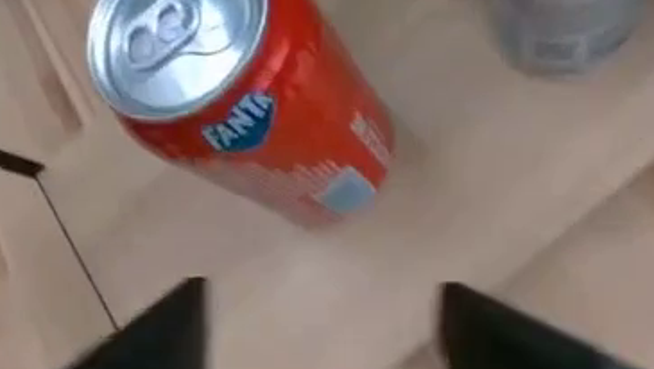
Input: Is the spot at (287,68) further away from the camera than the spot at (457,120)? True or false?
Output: false
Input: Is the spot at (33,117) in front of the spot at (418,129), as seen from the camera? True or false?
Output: false
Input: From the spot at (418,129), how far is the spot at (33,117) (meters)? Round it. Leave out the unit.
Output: 0.27
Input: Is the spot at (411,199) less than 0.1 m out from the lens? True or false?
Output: false
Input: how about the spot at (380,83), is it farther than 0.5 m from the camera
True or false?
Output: false
